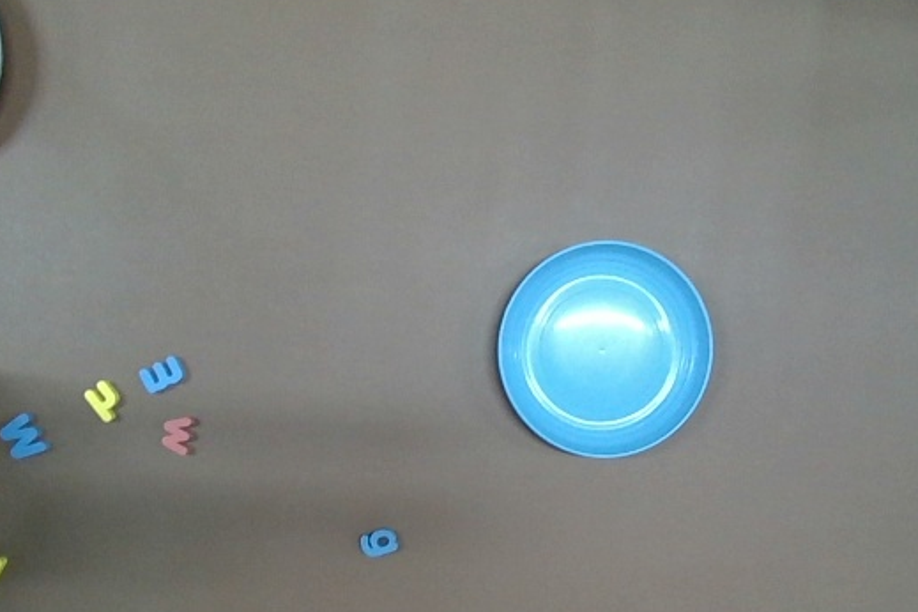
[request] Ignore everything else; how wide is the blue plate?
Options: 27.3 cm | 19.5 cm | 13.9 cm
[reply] 19.5 cm
